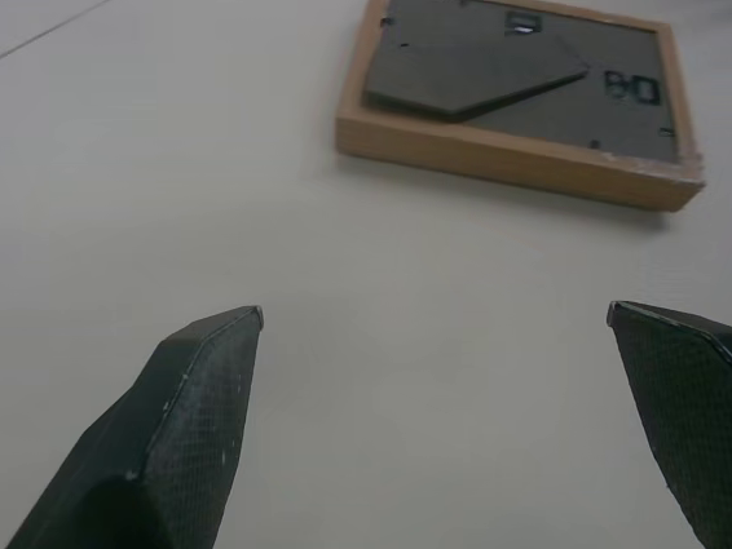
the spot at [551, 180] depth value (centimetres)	22.0
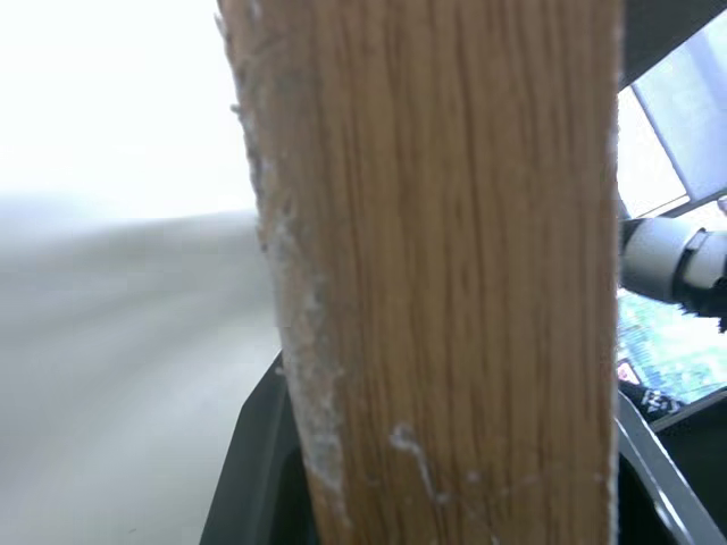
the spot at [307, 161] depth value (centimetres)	5.2
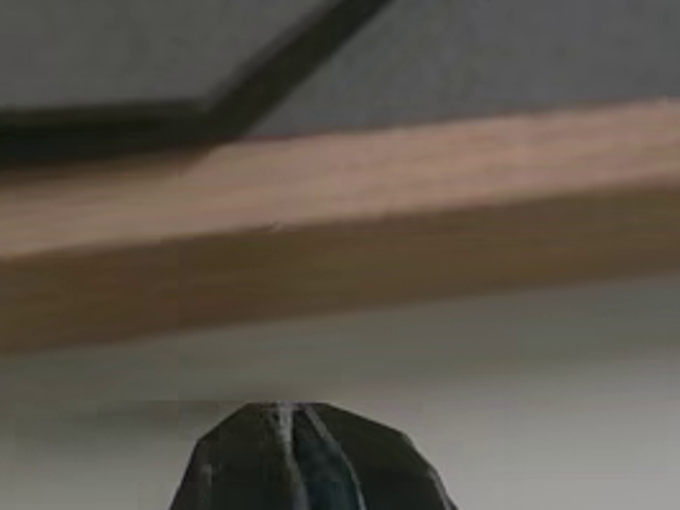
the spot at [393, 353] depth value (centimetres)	10.6
